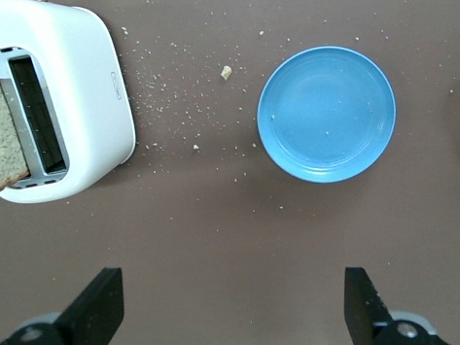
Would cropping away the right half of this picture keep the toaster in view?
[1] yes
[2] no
[1] yes
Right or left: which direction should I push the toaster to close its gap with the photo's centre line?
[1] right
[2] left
[1] right
